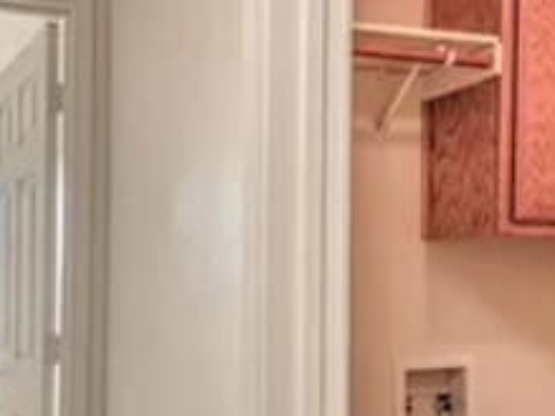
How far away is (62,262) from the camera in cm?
211

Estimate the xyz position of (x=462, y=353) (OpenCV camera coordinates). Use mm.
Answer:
(513, 418, 2508)

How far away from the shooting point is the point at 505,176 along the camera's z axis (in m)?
2.19

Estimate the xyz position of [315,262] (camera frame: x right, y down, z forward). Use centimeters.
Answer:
(5, 8, 122)

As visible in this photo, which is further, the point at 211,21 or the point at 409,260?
the point at 409,260

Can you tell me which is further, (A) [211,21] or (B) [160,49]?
(B) [160,49]

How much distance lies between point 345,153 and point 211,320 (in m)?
0.36

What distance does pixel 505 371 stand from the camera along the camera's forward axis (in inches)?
101

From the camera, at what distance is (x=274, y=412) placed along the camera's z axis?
120 centimetres

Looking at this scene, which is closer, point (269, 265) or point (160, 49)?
point (269, 265)

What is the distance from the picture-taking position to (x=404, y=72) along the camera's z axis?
2.42 metres

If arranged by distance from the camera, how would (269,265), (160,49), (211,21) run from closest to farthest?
(269,265) < (211,21) < (160,49)

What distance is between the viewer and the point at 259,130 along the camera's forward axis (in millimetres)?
1238

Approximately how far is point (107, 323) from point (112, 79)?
62cm

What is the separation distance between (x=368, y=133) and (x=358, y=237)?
0.29 m

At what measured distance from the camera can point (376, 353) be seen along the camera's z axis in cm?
240

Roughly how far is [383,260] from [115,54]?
3.10ft

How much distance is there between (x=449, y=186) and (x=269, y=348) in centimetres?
129

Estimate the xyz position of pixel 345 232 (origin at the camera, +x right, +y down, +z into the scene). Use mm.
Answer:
(94, 36, 1255)

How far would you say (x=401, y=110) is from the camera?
96.8 inches

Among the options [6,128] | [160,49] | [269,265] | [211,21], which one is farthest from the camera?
[6,128]

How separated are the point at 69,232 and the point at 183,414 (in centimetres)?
74

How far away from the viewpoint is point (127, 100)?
1951 mm
